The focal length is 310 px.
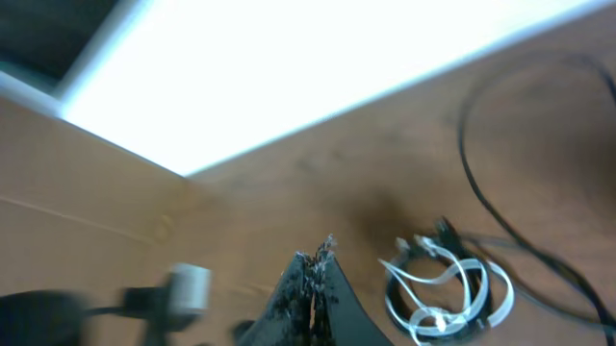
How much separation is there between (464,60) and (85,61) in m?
0.744

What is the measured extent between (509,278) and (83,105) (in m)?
0.881

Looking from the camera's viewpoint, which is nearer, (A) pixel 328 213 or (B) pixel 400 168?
(B) pixel 400 168

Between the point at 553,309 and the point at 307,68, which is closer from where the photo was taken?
the point at 553,309

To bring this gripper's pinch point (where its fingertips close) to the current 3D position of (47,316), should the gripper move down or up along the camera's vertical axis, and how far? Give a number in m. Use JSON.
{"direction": "down", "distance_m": 0.035}

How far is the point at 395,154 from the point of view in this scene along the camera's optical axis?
0.500 m

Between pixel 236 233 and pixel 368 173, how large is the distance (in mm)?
330

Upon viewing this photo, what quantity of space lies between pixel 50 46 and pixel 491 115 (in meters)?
0.832

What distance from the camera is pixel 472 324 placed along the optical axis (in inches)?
12.98

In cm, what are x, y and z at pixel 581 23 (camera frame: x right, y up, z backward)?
(35.6, 19.0, -39.9)

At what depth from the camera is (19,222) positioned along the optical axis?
67.0cm

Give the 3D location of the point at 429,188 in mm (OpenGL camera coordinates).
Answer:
(174, -24, -435)

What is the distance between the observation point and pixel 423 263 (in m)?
0.396

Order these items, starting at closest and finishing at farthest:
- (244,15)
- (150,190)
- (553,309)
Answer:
1. (553,309)
2. (244,15)
3. (150,190)

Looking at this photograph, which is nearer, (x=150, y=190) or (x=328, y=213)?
(x=328, y=213)

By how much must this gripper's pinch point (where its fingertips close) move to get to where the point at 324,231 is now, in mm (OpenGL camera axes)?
(33, -65, -429)

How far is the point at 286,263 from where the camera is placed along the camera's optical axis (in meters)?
0.547

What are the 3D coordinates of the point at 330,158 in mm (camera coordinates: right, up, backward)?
(48, 25, -593)

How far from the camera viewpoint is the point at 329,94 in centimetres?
59.6

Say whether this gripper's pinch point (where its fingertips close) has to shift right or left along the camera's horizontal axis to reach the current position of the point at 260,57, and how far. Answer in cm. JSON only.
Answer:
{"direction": "left", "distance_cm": 7.7}

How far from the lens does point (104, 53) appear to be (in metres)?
0.592

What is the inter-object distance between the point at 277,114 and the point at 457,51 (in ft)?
1.166

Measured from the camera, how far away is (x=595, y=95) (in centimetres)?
35.4

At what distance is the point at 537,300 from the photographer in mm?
307

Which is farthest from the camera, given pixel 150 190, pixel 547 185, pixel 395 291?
pixel 150 190

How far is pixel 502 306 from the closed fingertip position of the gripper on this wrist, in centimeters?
32.5

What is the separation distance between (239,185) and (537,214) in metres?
0.589
